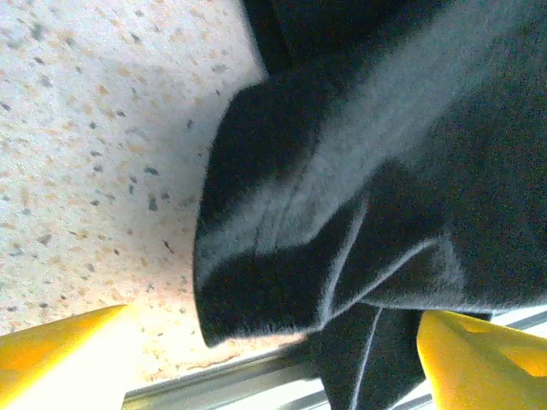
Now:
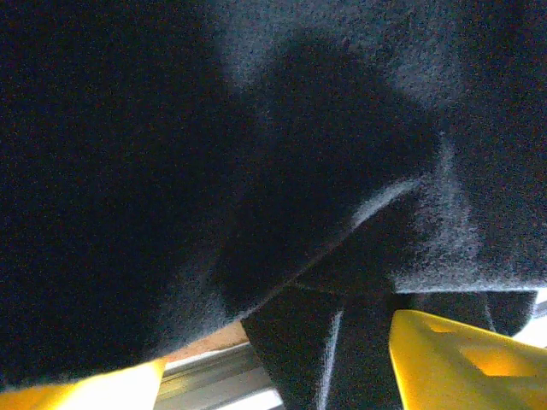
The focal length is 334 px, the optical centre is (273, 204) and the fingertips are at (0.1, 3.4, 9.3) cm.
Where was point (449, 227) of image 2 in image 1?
[449, 269]
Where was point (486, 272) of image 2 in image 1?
[469, 298]
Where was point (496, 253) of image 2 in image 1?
[475, 286]
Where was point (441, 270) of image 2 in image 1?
[442, 295]
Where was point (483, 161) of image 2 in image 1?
[466, 230]
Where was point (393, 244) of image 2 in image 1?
[417, 277]
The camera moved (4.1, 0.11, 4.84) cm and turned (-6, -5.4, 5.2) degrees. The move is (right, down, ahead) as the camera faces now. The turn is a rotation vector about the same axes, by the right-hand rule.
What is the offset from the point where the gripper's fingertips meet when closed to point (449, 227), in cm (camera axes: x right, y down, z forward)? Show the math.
Match in image 1: (449, 269)
Lens distortion: small
Without the rotation = (449, 269) rotated by (6, 5.4, -5.2) degrees = (493, 218)
Shift in x = 493 - 449 = 44 px
Pixels from centre = 493 - 273 = 220 px
Depth = (focal length * move right - pixels from centre * move ahead) / shift = (334 * 4.1 - 220 * 4.84) / 44 = (1369.4 - 1064.8) / 44 = 304.6 / 44 = 6.9 cm
Right of the camera = (x - centre x) * depth / focal length = (449 - 273) * 6.9 / 334 = 3.6 cm
Down from the camera = (y - centre y) * depth / focal length = (227 - 204) * 6.9 / 334 = 0.5 cm
Offset = (right, down, depth) - fingertips = (3.6, 0.5, 6.9) - (0.1, 3.4, 9.3) = (3.5, -2.9, -2.4) cm
Is that point where the fingertips would close? no
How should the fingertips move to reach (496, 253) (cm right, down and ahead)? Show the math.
Match in image 1: (475, 286)
Lens distortion: too large to triangulate
Estimated depth ≈ 8.3 cm
Right of the camera = (x - centre x) * depth / focal length = (496 - 273) * 8.3 / 334 = 5.5 cm
Down from the camera = (y - centre y) * depth / focal length = (253 - 204) * 8.3 / 334 = 1.2 cm
Offset = (right, down, depth) - fingertips = (5.5, 1.2, 8.3) - (0.1, 3.4, 9.3) = (5.4, -2.2, -1.0) cm
Is that point where the fingertips would close? no
